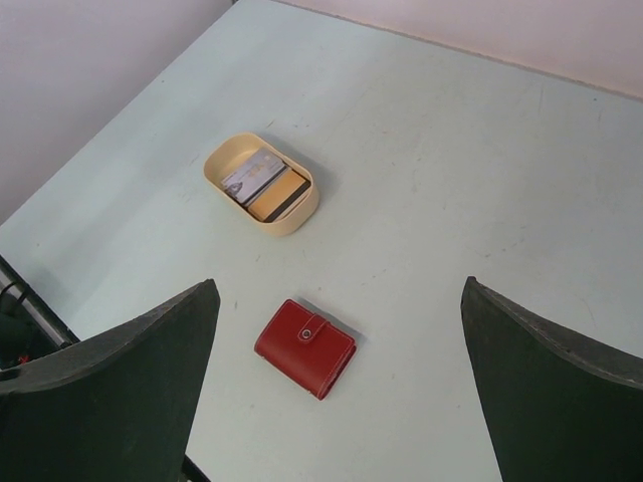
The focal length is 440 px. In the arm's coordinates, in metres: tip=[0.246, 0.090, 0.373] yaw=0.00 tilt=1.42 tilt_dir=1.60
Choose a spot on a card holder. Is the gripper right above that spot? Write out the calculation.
Card holder: pixel (302, 343)
Where the gripper would land: (415, 425)
Gap right in the image ≈ -0.120 m
Gap up in the image ≈ 0.089 m
Image right, in the arm's axes = (cos(yaw), sin(yaw)) = (cos(0.00), sin(0.00)) = (1.000, 0.000)
Image up, in the arm's axes = (-sin(yaw), cos(yaw)) = (0.000, 1.000)
Move = gap right · image right + gap up · image up = -0.120 · (1.000, 0.000) + 0.089 · (0.000, 1.000) = (-0.120, 0.089) m
New position = tip + move = (0.246, 0.090) + (-0.120, 0.089) = (0.126, 0.179) m
Distance to move = √((-0.120)² + 0.089²) = 0.149 m
Lined up (within 0.02 m)? 0.149 ≥ 0.02, so no
